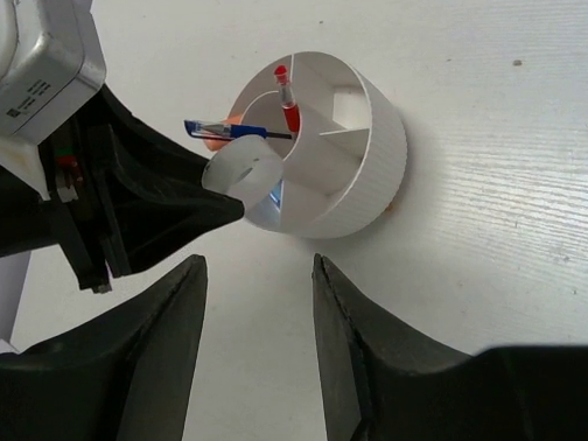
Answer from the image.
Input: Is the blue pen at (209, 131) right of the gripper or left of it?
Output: Left, I think.
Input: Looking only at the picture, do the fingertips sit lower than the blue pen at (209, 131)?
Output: Yes.
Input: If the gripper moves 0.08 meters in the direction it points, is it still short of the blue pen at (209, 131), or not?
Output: Yes
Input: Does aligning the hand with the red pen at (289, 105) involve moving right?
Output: Yes
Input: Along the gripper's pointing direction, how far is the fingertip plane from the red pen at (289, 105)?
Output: About 0.182 meters, forward only.
